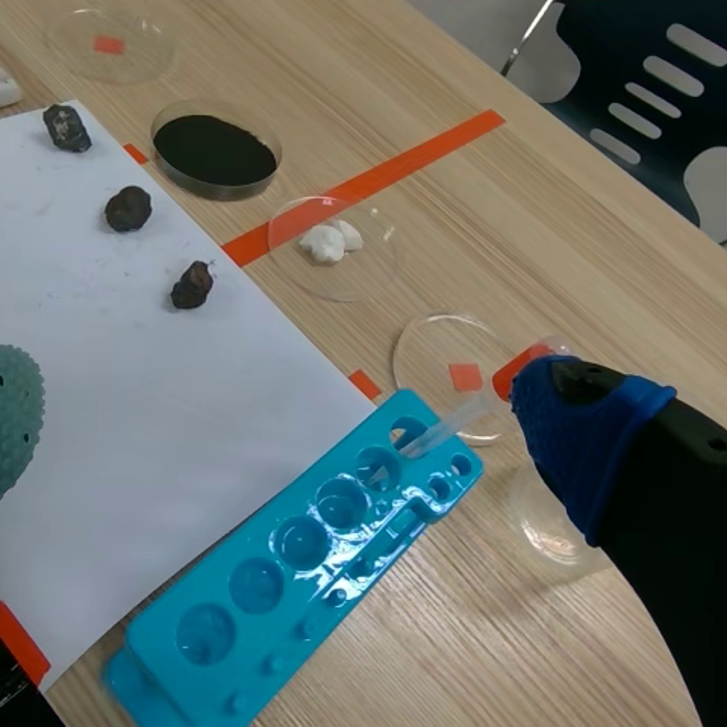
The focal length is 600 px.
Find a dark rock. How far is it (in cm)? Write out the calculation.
Location: (129, 208)
Opposite edges: (105, 209), (150, 209)
Size in pixels = 150 − 105 = 45 px
Physical size ≈ 2.6 cm
Distance = focal length × physical size ÷ size in pixels = 600 × 2.6 ÷ 45 = 34.7 cm
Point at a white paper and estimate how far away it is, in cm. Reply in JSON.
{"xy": [185, 415], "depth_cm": 30.4}
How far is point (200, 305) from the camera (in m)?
0.34
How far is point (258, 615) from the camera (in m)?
0.20
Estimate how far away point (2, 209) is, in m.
0.34
